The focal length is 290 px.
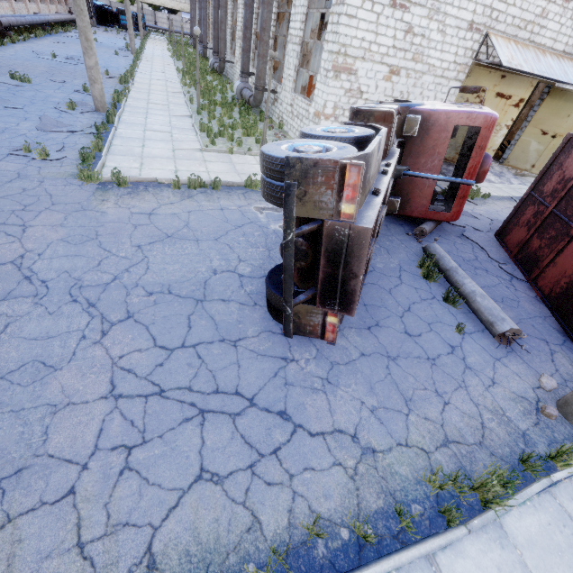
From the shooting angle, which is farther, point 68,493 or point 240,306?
point 240,306

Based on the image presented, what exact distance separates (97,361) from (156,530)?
7.16ft

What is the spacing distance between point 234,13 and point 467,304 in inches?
1274

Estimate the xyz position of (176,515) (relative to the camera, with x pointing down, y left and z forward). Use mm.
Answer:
(2252, 1083, 2843)

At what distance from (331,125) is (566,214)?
6191 mm

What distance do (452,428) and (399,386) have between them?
2.75 ft

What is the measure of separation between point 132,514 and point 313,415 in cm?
217

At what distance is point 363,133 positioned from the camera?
4631 mm

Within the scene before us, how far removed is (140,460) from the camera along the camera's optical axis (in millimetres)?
3137

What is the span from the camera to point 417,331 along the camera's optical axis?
5.42 meters

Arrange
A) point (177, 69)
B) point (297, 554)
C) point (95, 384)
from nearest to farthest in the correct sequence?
point (297, 554) → point (95, 384) → point (177, 69)

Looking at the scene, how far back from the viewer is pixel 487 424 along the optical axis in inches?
165

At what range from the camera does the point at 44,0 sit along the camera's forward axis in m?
36.6

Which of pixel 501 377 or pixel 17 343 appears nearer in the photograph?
pixel 17 343

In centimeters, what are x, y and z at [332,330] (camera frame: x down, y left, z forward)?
(68, -73, 451)

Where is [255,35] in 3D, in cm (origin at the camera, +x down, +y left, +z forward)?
(-1708, 210, 1955)

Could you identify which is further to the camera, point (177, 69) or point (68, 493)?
point (177, 69)

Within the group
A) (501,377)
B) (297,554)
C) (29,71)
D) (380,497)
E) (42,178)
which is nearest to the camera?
(297,554)

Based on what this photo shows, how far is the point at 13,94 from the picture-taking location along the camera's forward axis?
12.3 metres

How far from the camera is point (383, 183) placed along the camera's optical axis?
15.3 ft

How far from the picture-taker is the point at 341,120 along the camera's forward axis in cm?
1222

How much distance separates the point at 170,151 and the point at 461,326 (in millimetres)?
10528

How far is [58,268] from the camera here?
5.07 meters
